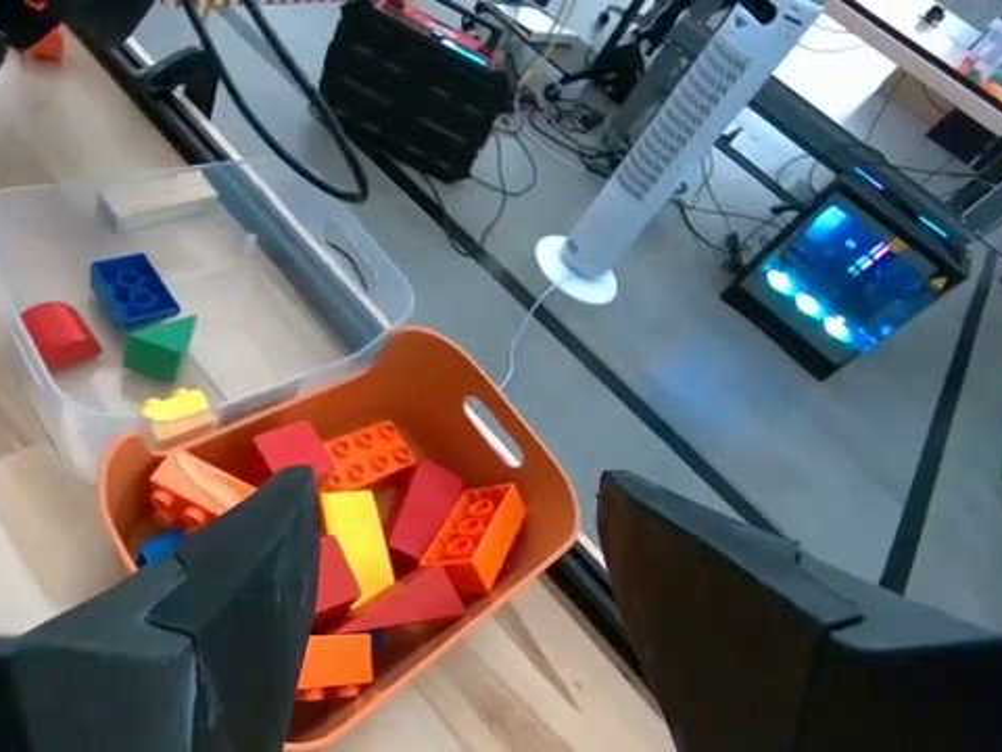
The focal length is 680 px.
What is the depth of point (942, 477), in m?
2.349
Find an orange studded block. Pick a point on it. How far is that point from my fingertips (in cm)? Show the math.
Where the fingertips would meet: pixel (467, 494), depth ≈ 10.9 cm
Orange studded block: pixel (368, 452), depth ≈ 37.8 cm
Ahead = object depth − fingertip depth = 37.8 − 10.9 = 26.9 cm
Right of the fingertips ≈ -2.9 cm
Down from the fingertips ≈ 2.2 cm
Straight-line distance = √(ahead² + right² + down²) = √(26.9² + (-2.9)² + 2.2²) = 27.1 cm
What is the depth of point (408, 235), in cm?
202.6
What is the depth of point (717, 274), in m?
2.599
